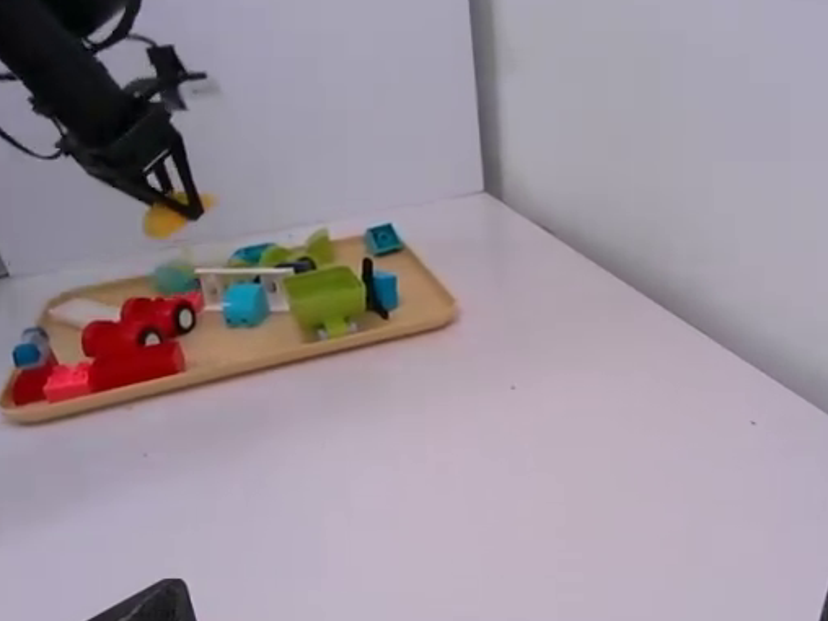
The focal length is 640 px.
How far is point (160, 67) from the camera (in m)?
0.549
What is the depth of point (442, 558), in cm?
34.9
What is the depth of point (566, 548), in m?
0.350
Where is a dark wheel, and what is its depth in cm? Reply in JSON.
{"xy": [183, 313], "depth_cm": 59.4}
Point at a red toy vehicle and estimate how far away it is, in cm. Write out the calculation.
Location: (150, 320)
Endpoints: (82, 336), (201, 307)
Apparent span = √((201 - 82)² + (336 - 307)²) = 122 px
True span ≈ 10.4 cm
Distance from the camera = focal length · true span / apparent span = 640 · 10.4 / 122 = 54.6 cm
